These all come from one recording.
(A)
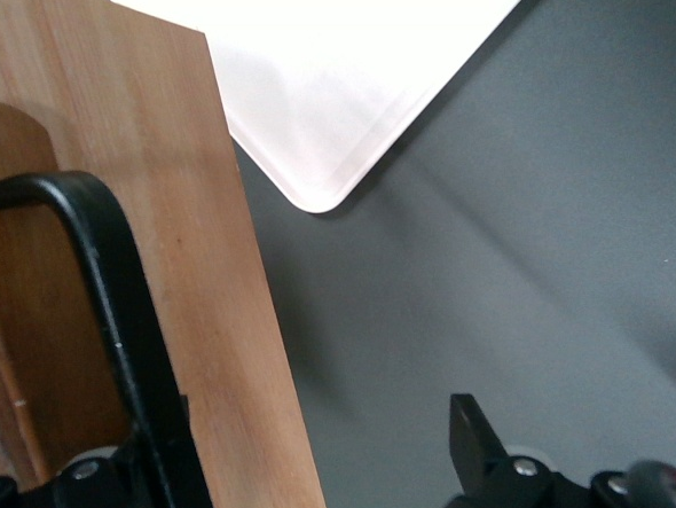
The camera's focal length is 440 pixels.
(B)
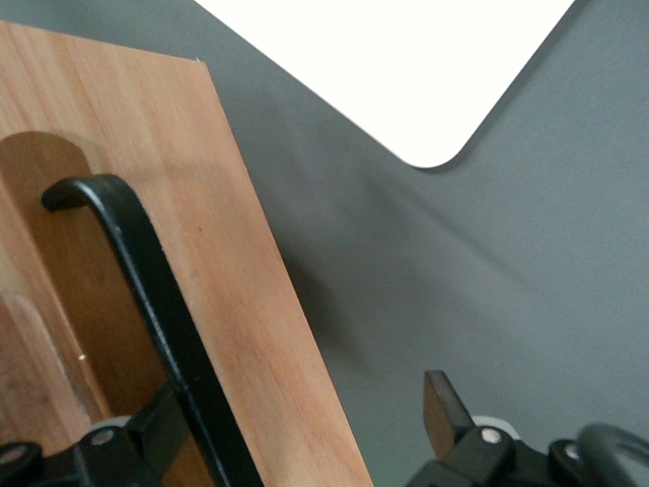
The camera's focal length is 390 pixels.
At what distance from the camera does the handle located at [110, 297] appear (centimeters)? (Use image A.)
9.9 centimetres

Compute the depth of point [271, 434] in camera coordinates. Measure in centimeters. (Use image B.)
18.6 centimetres

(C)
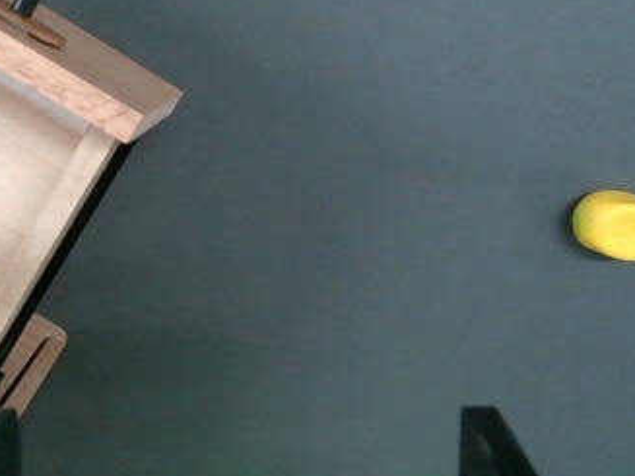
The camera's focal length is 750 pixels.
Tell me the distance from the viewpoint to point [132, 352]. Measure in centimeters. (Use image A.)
10.2 centimetres

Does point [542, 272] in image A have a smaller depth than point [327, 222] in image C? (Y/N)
Y

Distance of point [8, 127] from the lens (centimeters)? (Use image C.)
40.0 centimetres

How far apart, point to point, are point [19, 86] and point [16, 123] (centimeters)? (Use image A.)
1.3 centimetres

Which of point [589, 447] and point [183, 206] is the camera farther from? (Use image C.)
point [589, 447]

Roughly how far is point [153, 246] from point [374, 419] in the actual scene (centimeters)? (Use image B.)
39.5 centimetres

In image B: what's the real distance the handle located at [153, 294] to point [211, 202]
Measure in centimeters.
8.5 centimetres

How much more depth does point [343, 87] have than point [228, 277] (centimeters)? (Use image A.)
14.0 centimetres

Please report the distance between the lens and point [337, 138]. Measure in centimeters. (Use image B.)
36.5 centimetres

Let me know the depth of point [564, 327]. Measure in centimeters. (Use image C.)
69.7 centimetres

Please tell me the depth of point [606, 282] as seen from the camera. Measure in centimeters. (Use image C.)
68.6 centimetres

